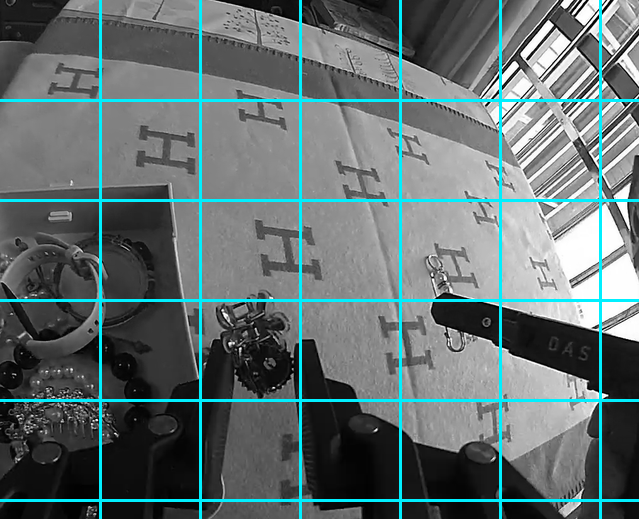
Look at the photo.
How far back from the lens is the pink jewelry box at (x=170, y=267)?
0.194 metres
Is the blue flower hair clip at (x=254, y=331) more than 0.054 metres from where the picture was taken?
Yes
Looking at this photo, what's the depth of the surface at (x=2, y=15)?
0.708 metres
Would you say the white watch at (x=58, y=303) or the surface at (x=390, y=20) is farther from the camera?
The surface at (x=390, y=20)
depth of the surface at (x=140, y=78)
0.293 metres
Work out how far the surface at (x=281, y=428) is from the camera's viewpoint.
0.216 metres
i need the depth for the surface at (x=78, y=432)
0.151 metres
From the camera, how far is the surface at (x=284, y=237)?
0.281 metres
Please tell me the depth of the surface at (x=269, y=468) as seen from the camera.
0.201 metres
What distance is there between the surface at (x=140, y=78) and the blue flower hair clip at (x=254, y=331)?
0.287 metres
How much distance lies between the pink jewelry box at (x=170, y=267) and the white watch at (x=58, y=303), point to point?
0.069 metres
